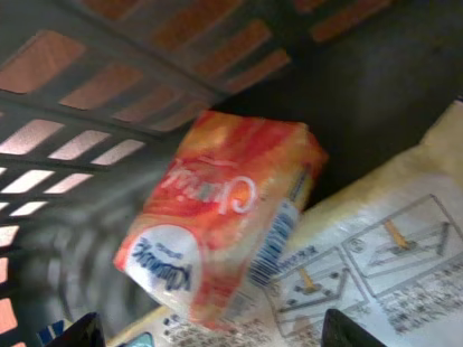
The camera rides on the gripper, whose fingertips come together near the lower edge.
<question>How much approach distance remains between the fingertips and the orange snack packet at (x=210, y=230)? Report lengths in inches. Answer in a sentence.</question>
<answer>Counting only the direction the gripper points, the orange snack packet at (x=210, y=230) is ahead of the jaw tips by 1.3 inches.</answer>
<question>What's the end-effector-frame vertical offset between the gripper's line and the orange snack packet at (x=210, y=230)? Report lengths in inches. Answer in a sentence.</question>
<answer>In the end effector frame, the vertical misalignment between the approach axis and the orange snack packet at (x=210, y=230) is 0.4 inches up.</answer>
